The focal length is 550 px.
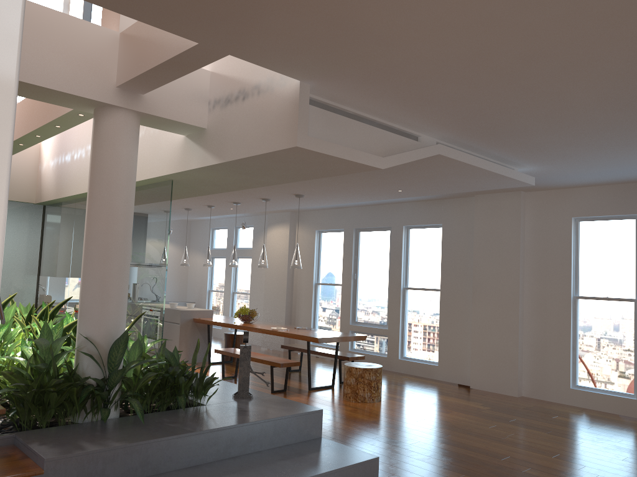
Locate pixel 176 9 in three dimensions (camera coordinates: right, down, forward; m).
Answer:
(-0.70, -1.14, 2.73)

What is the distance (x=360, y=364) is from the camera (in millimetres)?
6660

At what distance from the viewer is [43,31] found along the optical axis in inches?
142

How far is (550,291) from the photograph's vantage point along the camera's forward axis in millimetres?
7085

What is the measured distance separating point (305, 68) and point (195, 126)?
1328 millimetres

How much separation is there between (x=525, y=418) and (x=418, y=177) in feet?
9.41

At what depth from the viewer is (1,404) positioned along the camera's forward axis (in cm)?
422

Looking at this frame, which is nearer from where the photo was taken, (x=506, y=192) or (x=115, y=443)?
(x=115, y=443)

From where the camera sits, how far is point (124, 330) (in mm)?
4016

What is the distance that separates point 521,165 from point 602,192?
160cm

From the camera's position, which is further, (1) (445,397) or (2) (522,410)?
(1) (445,397)

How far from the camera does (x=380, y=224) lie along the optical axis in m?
9.24

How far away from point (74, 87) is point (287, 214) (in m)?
7.19

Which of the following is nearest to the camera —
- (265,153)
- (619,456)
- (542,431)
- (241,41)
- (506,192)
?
(241,41)

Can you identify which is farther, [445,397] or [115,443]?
[445,397]

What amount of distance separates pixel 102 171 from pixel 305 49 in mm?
1764

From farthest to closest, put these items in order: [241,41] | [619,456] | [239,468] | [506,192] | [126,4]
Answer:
[506,192], [619,456], [239,468], [241,41], [126,4]

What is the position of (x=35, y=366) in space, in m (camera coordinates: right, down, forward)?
(-1.90, 0.86, 3.70)

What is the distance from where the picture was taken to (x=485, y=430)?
5.43 meters

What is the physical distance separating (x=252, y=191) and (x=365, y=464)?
13.9 ft

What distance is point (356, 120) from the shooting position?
421 cm

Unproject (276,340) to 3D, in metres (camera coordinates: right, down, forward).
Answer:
(-0.82, 1.98, 10.75)

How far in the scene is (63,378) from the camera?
11.4 feet
